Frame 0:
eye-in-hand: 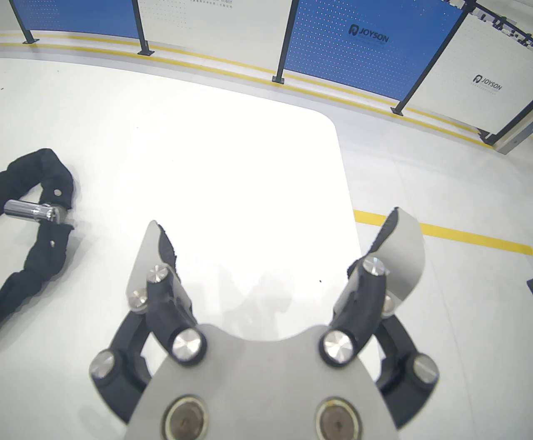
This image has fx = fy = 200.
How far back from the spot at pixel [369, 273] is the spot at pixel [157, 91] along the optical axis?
28.5 centimeters
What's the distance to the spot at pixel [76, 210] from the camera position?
21.4 centimeters
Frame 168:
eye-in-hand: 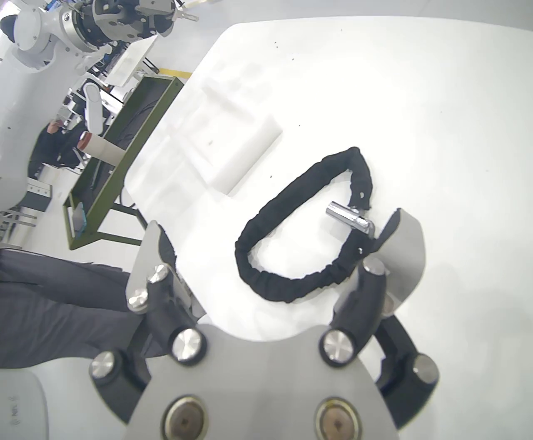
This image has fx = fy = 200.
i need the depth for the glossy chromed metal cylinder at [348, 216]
22.2 centimeters
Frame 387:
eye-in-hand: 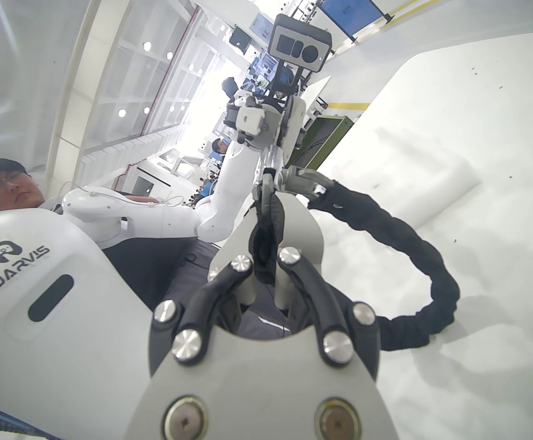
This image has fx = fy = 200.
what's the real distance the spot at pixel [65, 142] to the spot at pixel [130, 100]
180.0 centimeters
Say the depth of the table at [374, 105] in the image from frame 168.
28.7 centimeters
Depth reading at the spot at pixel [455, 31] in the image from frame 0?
156.0 centimeters
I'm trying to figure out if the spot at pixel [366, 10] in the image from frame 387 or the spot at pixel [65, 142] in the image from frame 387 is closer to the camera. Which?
the spot at pixel [366, 10] in the image from frame 387
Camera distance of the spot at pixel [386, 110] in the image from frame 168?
27.6 centimeters
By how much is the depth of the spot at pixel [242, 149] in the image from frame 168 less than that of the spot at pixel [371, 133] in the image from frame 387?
17.1 centimeters
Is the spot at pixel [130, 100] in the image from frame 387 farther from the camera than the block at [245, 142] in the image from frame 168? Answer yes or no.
yes
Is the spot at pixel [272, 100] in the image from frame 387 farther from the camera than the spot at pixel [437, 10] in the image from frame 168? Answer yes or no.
no
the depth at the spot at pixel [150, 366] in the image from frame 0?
15.2 centimeters
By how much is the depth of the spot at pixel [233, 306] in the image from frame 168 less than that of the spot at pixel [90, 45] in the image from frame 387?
273.8 centimeters
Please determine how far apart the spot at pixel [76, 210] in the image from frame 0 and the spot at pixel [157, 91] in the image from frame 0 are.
26.9 centimeters
